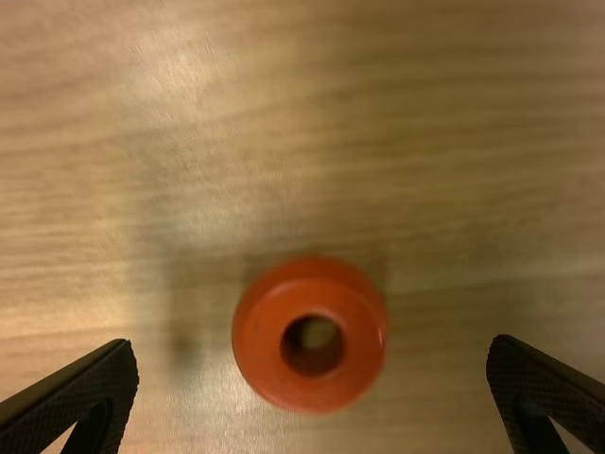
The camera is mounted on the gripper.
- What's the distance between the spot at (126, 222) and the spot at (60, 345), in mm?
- The spot at (60, 345) lies at a distance from the spot at (126, 222) of about 44 mm.
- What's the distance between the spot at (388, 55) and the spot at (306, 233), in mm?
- The spot at (306, 233) lies at a distance from the spot at (388, 55) of about 55 mm.
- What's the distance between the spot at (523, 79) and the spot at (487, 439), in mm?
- The spot at (487, 439) lies at a distance from the spot at (523, 79) of about 112 mm.
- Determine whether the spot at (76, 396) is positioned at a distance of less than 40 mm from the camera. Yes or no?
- No.
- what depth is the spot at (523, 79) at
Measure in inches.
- From the lens, the spot at (523, 79) is about 4.1 in away.
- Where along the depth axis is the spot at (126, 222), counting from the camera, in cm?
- The distance between the lens and the spot at (126, 222) is 10.7 cm.
